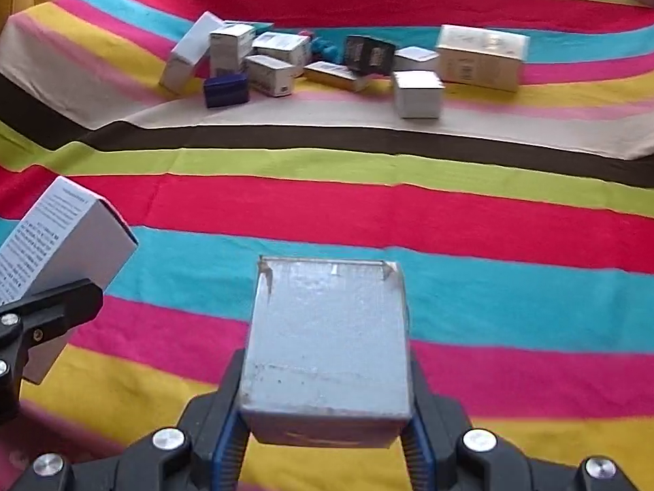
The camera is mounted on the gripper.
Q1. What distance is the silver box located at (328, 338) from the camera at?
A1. It's roughly 10.1 cm from the lens.

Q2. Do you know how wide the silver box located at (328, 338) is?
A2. About 4.0 cm.

